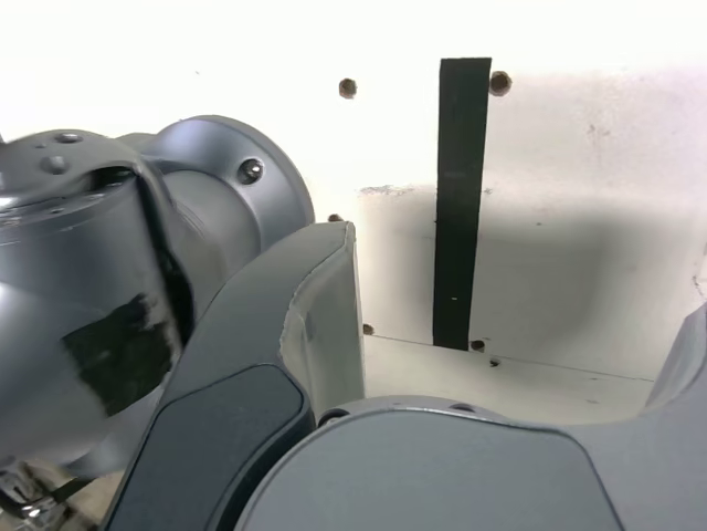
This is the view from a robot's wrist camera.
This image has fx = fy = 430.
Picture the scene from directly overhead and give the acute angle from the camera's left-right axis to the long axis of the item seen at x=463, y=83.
~86°

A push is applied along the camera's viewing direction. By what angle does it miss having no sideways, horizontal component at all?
~35°

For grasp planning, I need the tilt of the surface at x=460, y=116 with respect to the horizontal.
~1°

